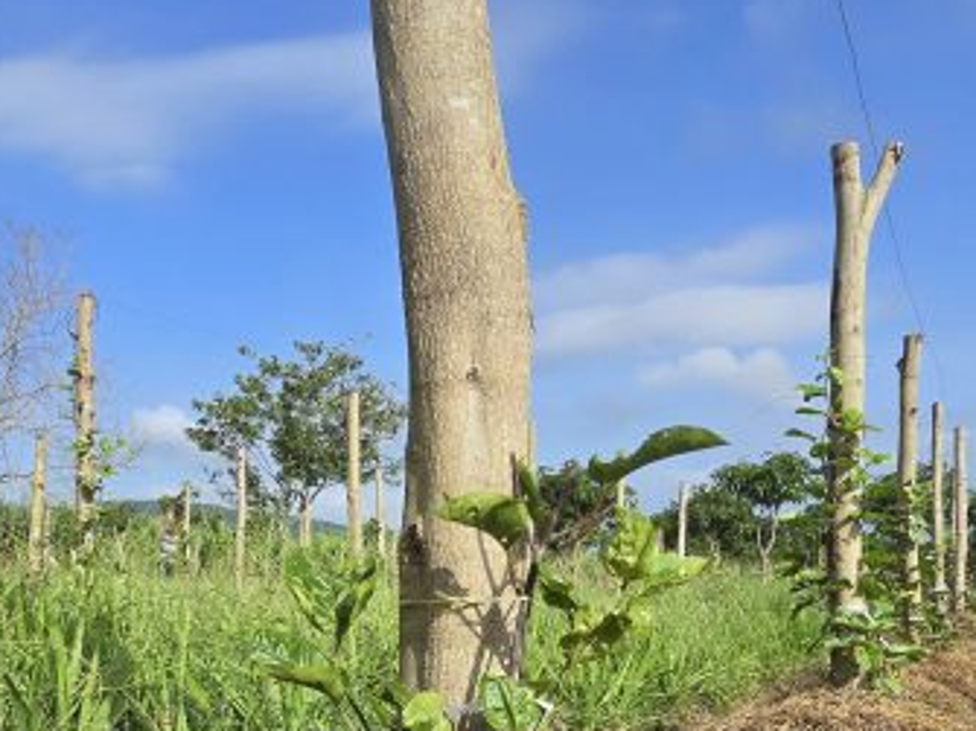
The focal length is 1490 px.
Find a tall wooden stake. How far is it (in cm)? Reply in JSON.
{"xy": [852, 377], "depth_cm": 462.2}
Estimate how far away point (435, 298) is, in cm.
170.0
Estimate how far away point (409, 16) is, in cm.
169.3
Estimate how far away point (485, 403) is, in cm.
170.1
